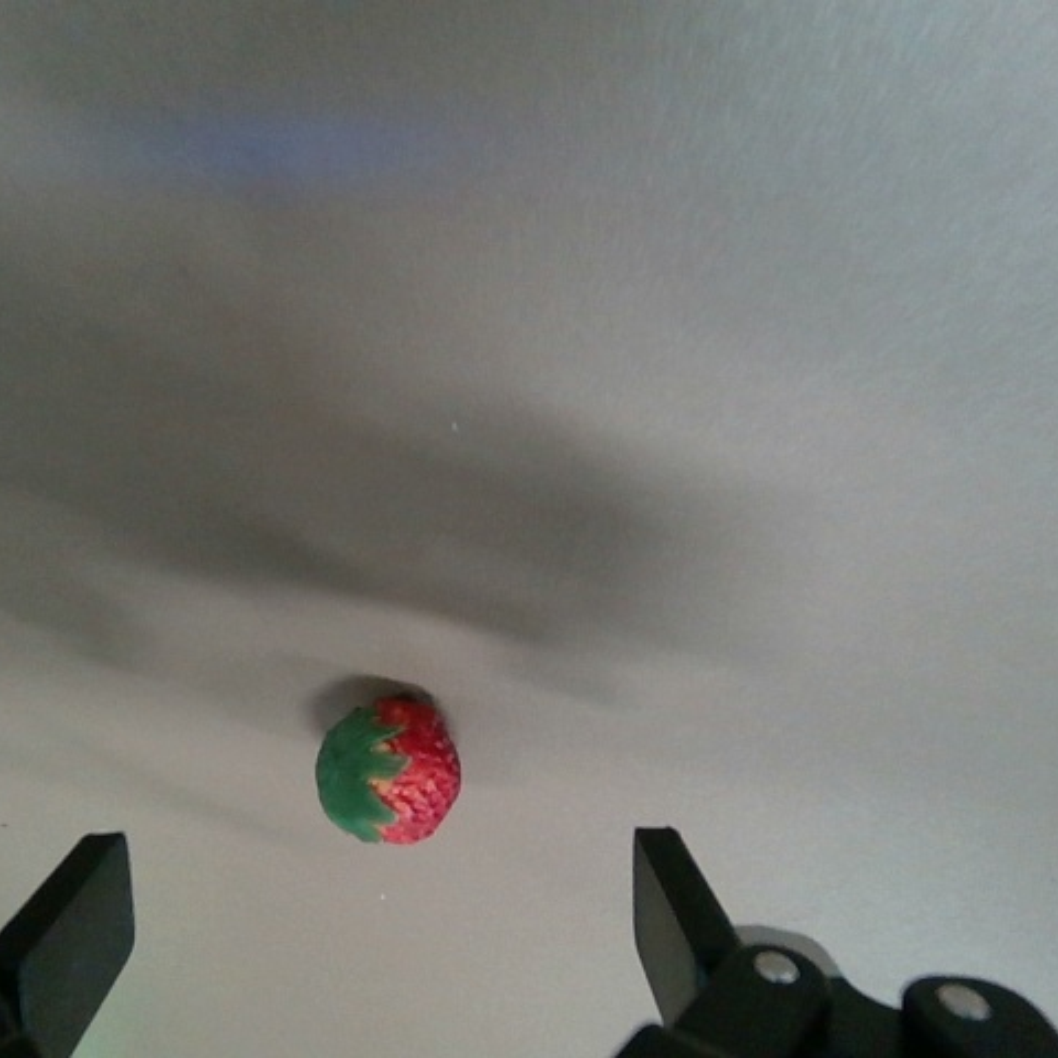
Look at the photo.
- Planning a pinch grasp: is the strawberry at (386, 761) narrower than the 2 inches finger gap?
= yes
- Estimate how far from the lens the strawberry at (386, 761) is. (Unit: inches) A rough figure will do. Digits only.
= 7
